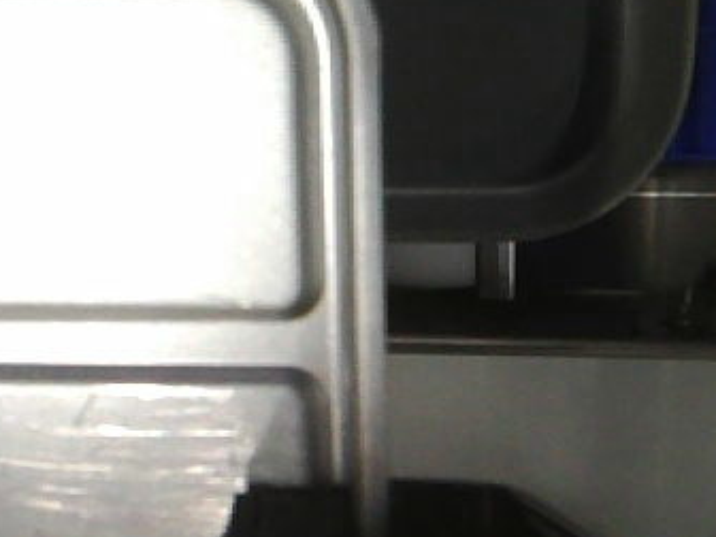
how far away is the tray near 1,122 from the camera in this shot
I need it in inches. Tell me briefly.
The camera is separated from the tray near 1,122 by 4.9 in.
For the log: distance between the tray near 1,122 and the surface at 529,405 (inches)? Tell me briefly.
Between the tray near 1,122 and the surface at 529,405, the distance is 35.5 in.
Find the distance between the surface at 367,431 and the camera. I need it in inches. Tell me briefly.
The depth of the surface at 367,431 is 4.7 in.
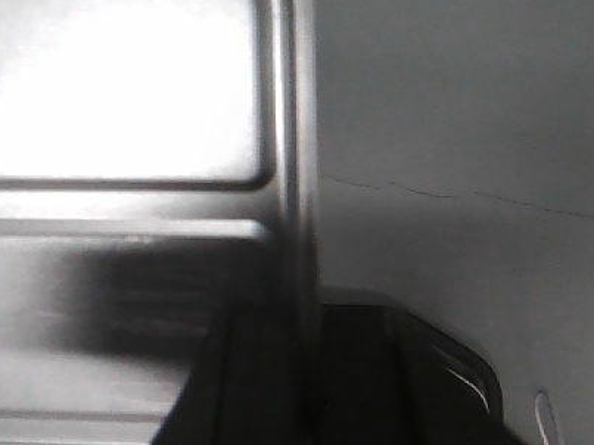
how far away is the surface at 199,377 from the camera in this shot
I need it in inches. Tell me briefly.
The camera is separated from the surface at 199,377 by 3.7 in.
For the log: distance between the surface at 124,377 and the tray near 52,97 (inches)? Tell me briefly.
Between the surface at 124,377 and the tray near 52,97, the distance is 2.1 in.
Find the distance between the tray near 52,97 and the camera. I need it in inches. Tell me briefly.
The depth of the tray near 52,97 is 4.7 in.
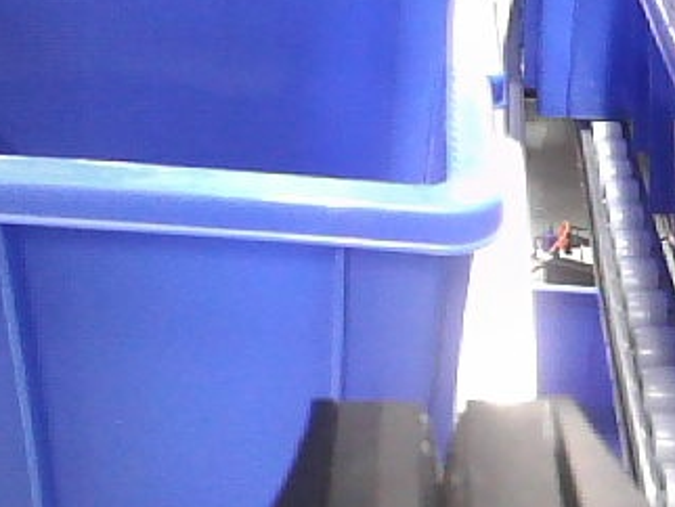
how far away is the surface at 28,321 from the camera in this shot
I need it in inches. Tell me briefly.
The camera is separated from the surface at 28,321 by 13.3 in.
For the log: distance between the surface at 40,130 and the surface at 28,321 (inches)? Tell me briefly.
Between the surface at 40,130 and the surface at 28,321, the distance is 13.5 in.
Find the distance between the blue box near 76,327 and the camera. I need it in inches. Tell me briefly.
The depth of the blue box near 76,327 is 13.3 in.
